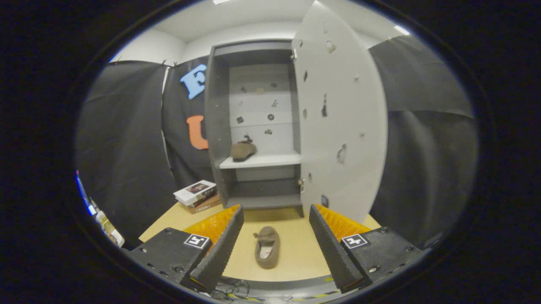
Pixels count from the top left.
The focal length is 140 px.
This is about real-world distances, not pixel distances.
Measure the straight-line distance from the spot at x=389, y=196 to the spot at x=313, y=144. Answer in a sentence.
A straight line from the spot at x=389, y=196 to the spot at x=313, y=144 would be 1064 mm long.
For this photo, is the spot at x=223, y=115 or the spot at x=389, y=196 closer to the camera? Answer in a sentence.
Depth-wise, of the spot at x=223, y=115 and the spot at x=389, y=196, the nearer is the spot at x=223, y=115.
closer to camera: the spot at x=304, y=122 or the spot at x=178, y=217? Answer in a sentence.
Of the spot at x=304, y=122 and the spot at x=178, y=217, the camera is closer to the spot at x=304, y=122.
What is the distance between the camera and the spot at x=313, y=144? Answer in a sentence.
In this image, the depth of the spot at x=313, y=144 is roughly 414 mm.
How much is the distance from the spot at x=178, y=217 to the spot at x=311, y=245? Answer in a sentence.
From the spot at x=178, y=217 to the spot at x=311, y=245 it is 715 mm.
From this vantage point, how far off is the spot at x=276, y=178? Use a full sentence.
The distance between the camera and the spot at x=276, y=178 comes out to 807 mm.
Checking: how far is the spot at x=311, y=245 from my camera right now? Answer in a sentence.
In this image, the depth of the spot at x=311, y=245 is roughly 413 mm.
